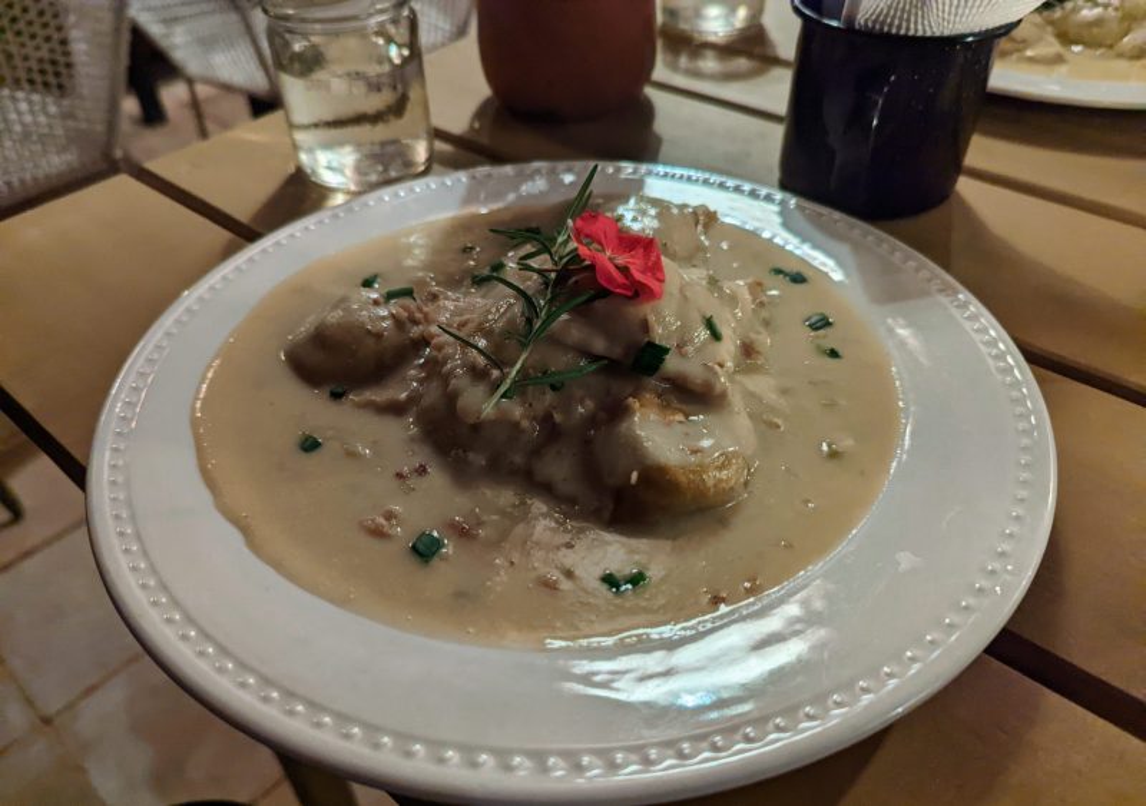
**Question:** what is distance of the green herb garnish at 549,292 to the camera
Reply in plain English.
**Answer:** It's roughly 14.1 inches from the lens.

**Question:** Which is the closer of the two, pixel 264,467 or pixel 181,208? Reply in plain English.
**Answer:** Going with pixel 264,467.

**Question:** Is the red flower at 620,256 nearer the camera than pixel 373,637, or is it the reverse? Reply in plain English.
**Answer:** Pixel 373,637, it seems.

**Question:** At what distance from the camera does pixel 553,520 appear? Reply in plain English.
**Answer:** Looks like 13.2 inches.

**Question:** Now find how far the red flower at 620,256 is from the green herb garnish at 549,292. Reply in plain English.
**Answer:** I'd say 0.9 inches.

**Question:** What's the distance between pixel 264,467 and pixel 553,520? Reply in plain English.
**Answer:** My estimate is 3.2 inches.

